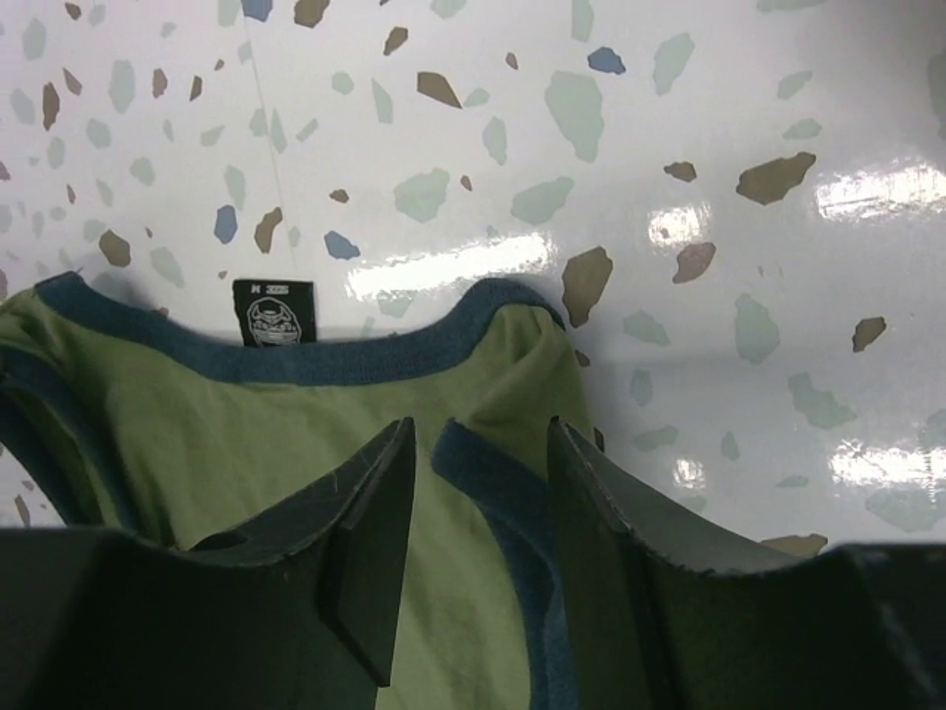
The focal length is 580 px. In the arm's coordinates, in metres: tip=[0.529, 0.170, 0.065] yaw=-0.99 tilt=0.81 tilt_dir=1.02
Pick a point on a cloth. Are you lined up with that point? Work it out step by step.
Cloth: pixel (155, 429)
Spot straight below the gripper: (507, 417)
Offset right in the picture ≈ -0.182 m
Offset up in the picture ≈ -0.030 m
Picture right, in the arm's axes = (cos(yaw), sin(yaw)) = (cos(-0.99), sin(-0.99)) = (0.549, -0.836)
Picture up, in the arm's axes = (-sin(yaw), cos(yaw)) = (0.836, 0.549)
Move = offset right × picture right + offset up × picture up = -0.182 × (0.549, -0.836) + (-0.030) × (0.836, 0.549) = (-0.125, 0.136) m
Goal = tip + move = (0.529, 0.170) + (-0.125, 0.136) = (0.404, 0.306) m
Distance to move = √((-0.125)² + 0.136²) = 0.185 m
Lined up (within 0.02 m)? 0.185 ≥ 0.02, so no
